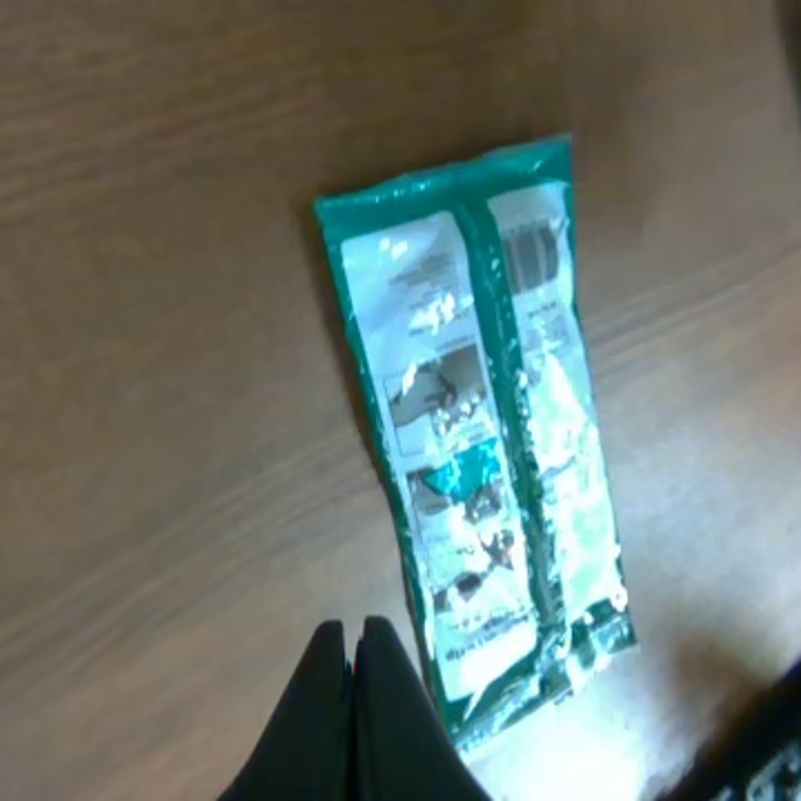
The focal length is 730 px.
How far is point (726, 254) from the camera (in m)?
0.446
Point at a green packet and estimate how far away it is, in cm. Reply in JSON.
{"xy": [450, 243], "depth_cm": 32.7}
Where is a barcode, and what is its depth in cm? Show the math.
Location: (528, 243)
Endpoints: (527, 227), (537, 286)
Apparent size = √((537 - 527)² + (286 - 227)²) = 60 px
Physical size ≈ 2.9 cm
Distance = focal length · physical size / apparent size = 730 · 2.9 / 60 = 35.3 cm
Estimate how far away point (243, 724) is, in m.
0.326
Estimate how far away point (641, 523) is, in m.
0.441
